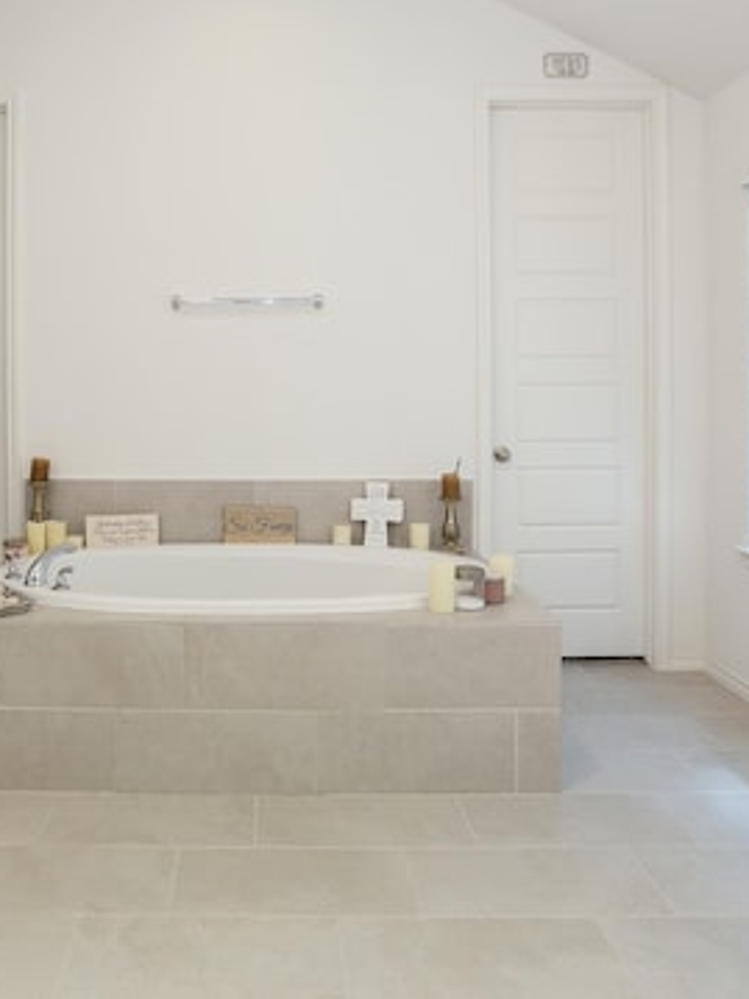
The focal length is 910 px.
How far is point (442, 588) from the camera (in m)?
2.65
